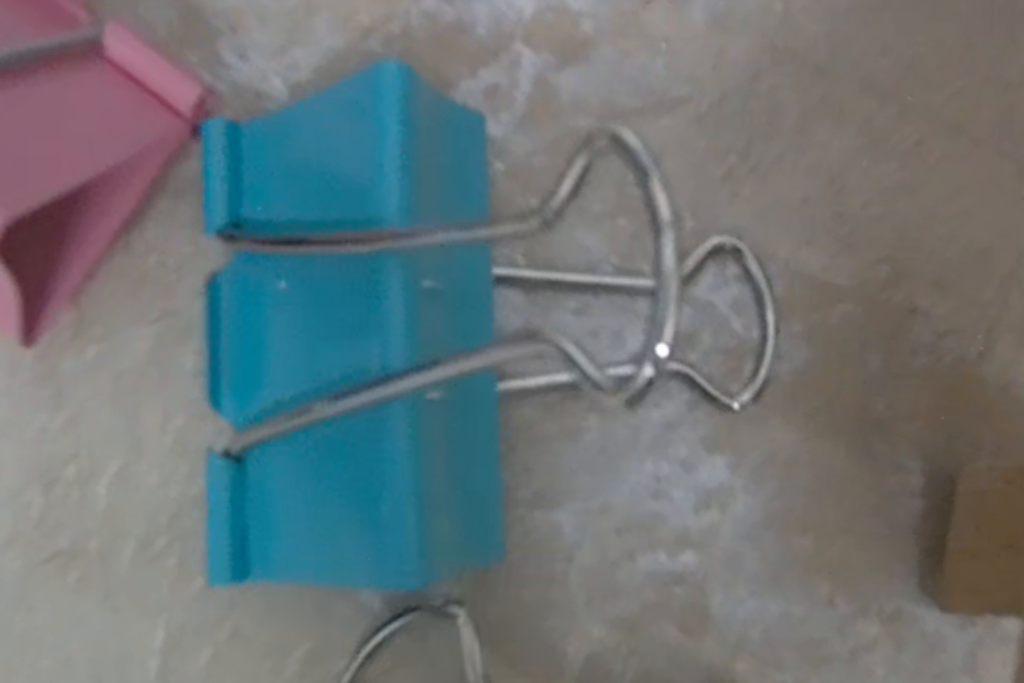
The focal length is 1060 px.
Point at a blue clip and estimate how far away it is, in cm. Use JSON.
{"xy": [357, 350], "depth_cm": 11.3}
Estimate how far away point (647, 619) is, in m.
0.135
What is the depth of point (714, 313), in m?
0.141
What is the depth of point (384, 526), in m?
0.109
